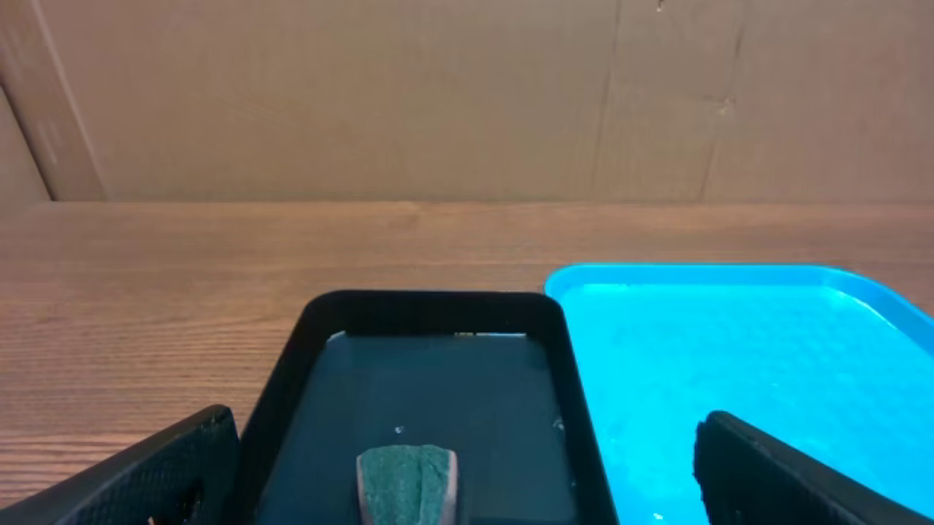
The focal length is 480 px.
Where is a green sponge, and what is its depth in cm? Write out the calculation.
Position in the image: (407, 484)
Opposite edges: (358, 484), (457, 484)
Size in pixels = 457 - 358 = 99 px
Real size ≈ 5.0 cm
Distance from the camera = focal length × real size / size in pixels = 480 × 5.0 / 99 = 24.2 cm
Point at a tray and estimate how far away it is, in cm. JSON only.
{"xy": [730, 352], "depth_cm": 35.7}
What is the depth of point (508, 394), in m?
0.318
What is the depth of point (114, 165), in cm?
61.0
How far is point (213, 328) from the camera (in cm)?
38.6
